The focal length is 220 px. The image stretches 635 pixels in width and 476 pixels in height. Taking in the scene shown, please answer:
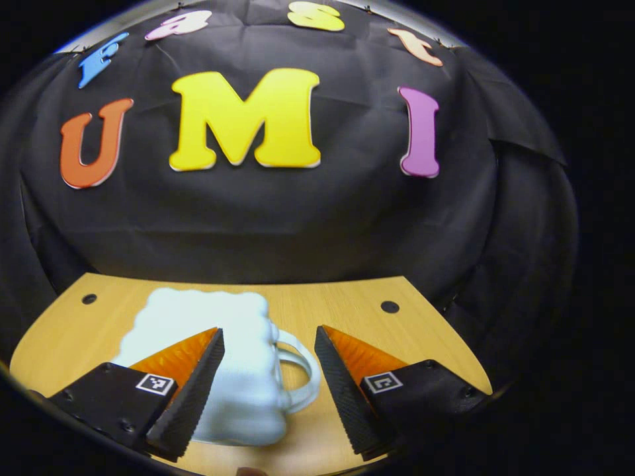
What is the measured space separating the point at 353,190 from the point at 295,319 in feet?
1.200

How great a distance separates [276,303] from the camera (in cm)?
48.6

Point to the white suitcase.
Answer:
(223, 371)

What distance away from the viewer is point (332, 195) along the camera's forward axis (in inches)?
19.07

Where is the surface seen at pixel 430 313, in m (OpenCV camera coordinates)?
(0.313, 0.218, 0.478)

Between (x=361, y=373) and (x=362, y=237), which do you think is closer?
(x=361, y=373)

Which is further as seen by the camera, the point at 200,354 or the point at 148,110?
the point at 148,110

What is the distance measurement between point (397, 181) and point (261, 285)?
0.483m

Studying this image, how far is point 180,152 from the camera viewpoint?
36.0 centimetres

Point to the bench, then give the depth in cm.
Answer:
[421, 336], 39.9 cm

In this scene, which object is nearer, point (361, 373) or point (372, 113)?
point (361, 373)

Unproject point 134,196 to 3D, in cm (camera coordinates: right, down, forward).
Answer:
(-43.8, -12.2, 36.5)

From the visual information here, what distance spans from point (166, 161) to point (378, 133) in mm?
509

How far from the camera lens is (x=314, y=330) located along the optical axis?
1.359 ft

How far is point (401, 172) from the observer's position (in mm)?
508

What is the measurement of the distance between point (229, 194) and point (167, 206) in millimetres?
159

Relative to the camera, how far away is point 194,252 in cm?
46.3

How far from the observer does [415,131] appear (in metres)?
0.475

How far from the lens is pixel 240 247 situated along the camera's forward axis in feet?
1.590
